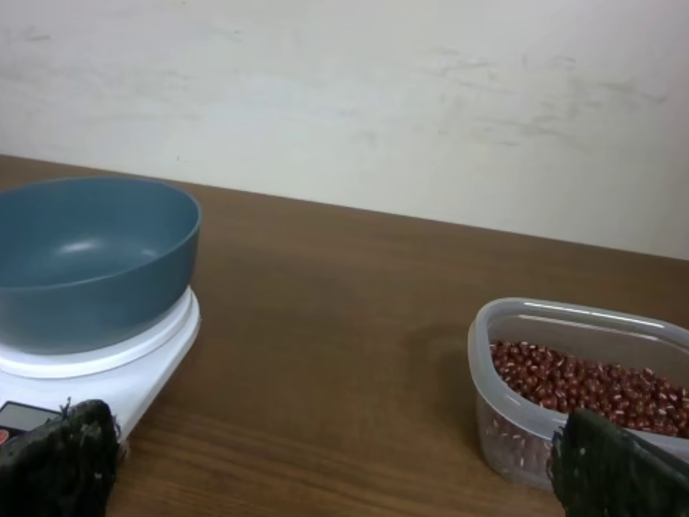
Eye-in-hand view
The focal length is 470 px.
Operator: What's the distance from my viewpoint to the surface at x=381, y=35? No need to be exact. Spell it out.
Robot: Fifty-three centimetres.
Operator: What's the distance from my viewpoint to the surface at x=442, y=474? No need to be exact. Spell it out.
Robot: Twenty-eight centimetres.
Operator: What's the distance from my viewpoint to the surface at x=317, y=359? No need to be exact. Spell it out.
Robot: Thirty-seven centimetres.
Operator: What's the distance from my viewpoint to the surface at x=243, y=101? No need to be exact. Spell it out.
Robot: Sixty centimetres.
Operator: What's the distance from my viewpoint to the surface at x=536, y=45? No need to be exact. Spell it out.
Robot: Fifty centimetres.
